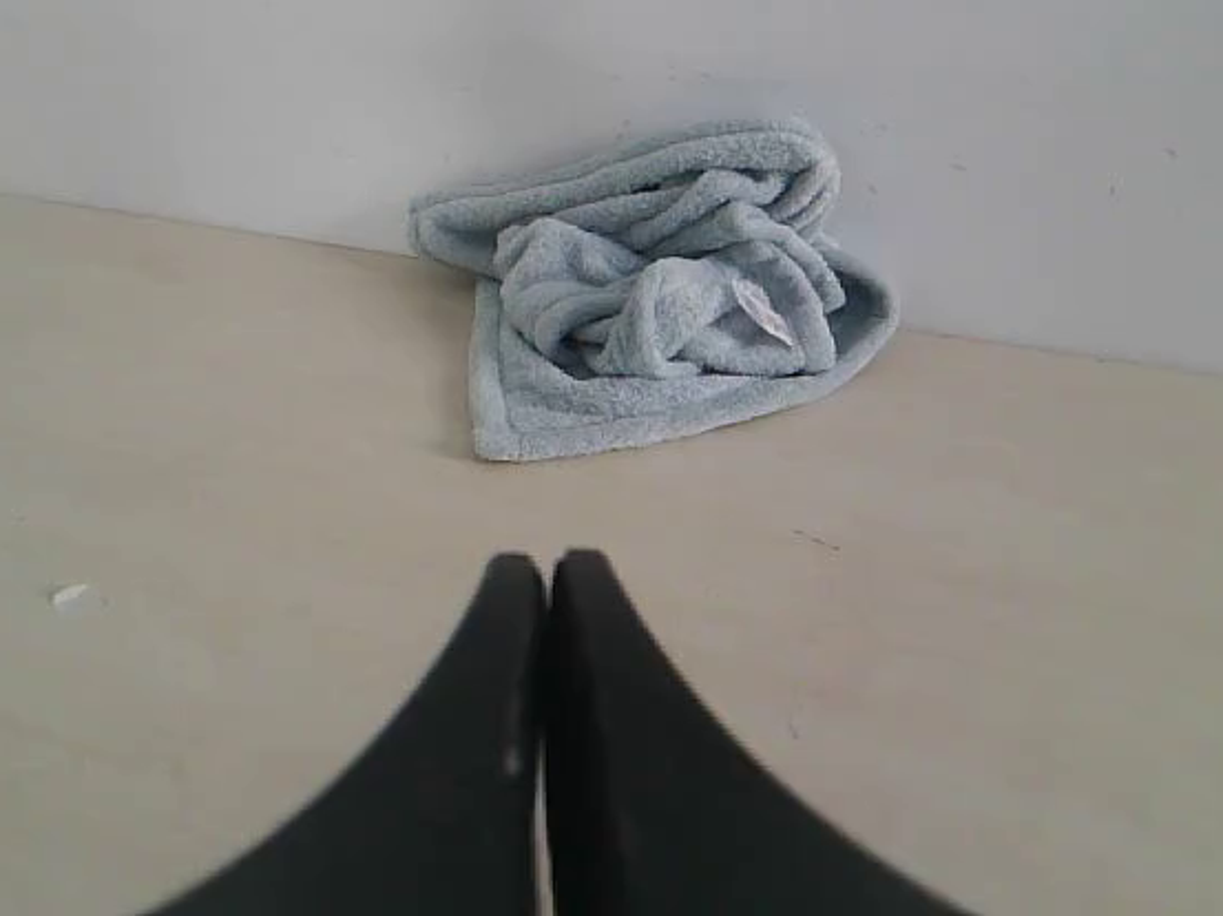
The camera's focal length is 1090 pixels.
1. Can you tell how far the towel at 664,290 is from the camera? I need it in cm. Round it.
58
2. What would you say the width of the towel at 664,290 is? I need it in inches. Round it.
9
